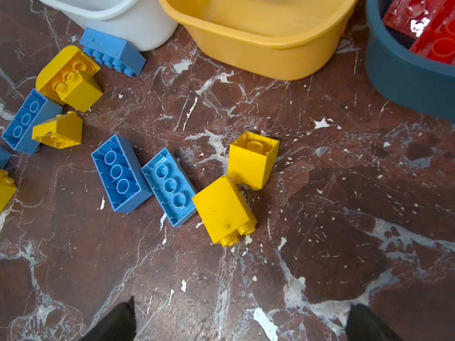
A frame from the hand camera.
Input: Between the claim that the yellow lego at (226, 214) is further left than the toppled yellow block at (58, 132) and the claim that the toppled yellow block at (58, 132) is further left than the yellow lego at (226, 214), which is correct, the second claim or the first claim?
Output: The second claim.
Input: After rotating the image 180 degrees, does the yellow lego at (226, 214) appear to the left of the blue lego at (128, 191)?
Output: Yes.
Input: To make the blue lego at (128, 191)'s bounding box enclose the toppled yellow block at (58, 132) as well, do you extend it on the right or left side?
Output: Left.
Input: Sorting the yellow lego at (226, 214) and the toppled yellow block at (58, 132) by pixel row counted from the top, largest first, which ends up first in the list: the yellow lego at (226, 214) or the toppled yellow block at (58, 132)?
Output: The yellow lego.
